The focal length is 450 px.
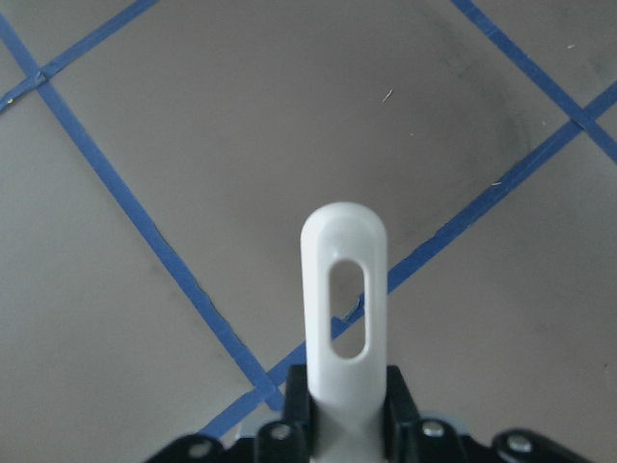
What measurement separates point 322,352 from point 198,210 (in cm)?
15.7

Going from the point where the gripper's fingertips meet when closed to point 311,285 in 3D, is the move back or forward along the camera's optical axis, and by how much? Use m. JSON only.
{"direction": "back", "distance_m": 0.027}

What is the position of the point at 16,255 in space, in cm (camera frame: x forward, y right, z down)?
(26.4, -17.4, 1.3)

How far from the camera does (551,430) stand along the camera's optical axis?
238 millimetres

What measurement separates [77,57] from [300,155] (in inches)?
6.28

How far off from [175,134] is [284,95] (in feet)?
0.23

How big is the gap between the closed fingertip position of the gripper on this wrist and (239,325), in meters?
0.11

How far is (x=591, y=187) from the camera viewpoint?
0.855ft

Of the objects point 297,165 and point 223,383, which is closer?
point 223,383

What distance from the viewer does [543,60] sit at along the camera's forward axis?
276 mm

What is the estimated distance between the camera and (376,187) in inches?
10.41

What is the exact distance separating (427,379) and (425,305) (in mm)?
40

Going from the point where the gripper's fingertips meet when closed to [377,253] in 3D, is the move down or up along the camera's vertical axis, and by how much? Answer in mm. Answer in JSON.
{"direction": "up", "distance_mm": 52}

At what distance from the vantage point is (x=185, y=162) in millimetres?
271

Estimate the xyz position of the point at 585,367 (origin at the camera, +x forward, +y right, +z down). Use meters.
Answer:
(0.243, 0.150, 0.073)

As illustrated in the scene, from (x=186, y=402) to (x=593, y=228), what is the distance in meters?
0.25

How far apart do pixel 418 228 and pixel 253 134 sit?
114mm

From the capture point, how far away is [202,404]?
0.25 m

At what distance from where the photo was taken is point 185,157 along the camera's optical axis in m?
0.27

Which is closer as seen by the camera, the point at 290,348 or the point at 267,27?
the point at 290,348

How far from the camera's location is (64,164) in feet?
0.90

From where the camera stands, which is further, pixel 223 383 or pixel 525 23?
pixel 525 23

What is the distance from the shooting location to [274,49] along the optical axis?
0.928ft

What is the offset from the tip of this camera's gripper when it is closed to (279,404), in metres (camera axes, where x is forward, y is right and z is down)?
(0.084, -0.029, 0.036)

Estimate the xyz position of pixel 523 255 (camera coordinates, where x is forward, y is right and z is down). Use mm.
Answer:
(255, 122, 13)
